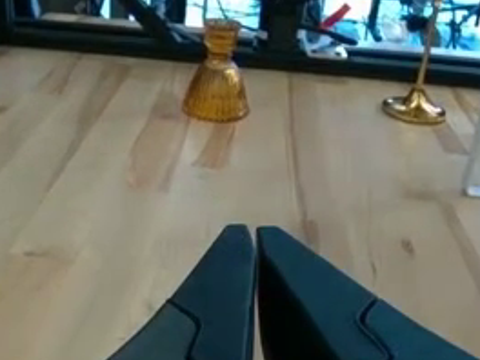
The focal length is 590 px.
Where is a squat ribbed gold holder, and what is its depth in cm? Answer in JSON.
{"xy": [215, 97], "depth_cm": 58.3}
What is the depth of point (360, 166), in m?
0.512
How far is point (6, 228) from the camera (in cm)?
39.5
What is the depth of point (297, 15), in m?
0.725
